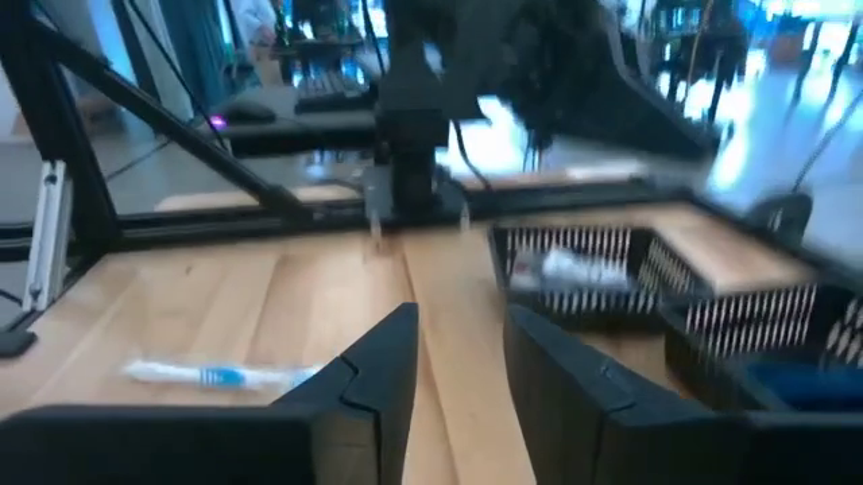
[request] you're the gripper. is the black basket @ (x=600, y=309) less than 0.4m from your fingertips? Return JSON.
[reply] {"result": true}
